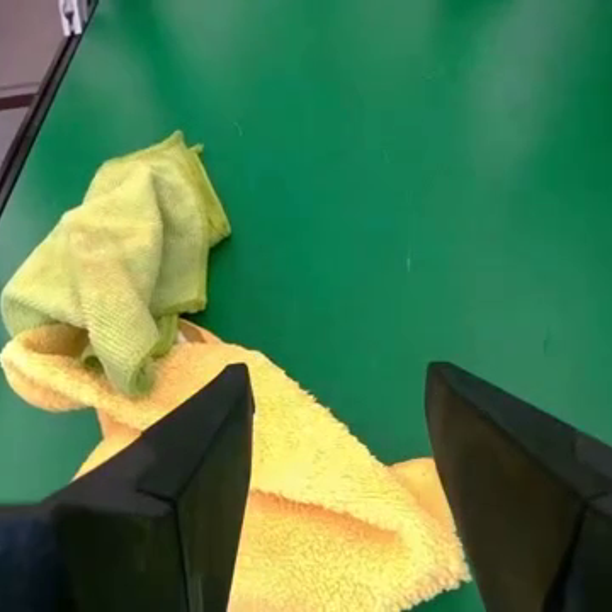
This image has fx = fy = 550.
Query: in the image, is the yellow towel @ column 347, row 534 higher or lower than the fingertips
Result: lower
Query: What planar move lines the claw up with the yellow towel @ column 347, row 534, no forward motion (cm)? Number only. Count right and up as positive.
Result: 1.4, -10.5
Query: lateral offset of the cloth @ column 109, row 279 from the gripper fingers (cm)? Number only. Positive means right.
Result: -9.0
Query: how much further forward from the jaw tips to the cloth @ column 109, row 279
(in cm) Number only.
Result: 13.9
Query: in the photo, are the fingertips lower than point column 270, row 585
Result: no
